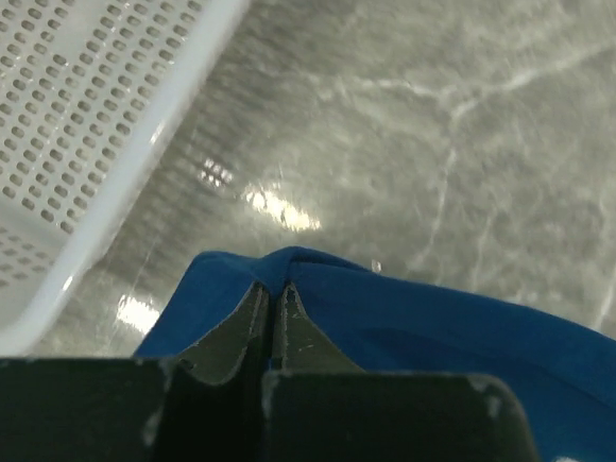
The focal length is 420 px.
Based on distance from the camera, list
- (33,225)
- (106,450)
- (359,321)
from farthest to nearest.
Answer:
(33,225) > (359,321) > (106,450)

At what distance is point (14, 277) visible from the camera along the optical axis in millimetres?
223

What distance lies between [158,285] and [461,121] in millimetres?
230

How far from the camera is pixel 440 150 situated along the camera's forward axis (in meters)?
0.28

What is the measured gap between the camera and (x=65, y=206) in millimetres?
272

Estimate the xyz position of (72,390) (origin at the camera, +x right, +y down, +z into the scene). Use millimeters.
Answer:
(-18, 12, 31)

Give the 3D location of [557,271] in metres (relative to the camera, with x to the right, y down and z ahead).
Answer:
(0.164, 0.027, 0.277)

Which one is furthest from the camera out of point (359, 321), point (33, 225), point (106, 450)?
point (33, 225)

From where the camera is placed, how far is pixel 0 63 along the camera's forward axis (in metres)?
0.28

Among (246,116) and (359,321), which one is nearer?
(359,321)

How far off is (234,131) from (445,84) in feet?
0.47

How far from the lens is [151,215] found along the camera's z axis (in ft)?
0.91

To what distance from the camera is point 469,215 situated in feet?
0.91

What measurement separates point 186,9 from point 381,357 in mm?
258

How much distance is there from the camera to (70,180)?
27.6cm

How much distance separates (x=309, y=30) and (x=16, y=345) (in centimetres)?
25.0

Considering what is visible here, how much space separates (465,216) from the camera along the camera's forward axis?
27.8 cm

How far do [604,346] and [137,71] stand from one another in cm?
34.8

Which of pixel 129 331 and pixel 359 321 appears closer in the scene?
pixel 359 321

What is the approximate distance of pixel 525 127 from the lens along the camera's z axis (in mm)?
280

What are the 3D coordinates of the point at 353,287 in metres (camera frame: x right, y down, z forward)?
(0.026, 0.033, 0.244)

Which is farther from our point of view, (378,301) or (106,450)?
(378,301)

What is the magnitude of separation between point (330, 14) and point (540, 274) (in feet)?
0.73
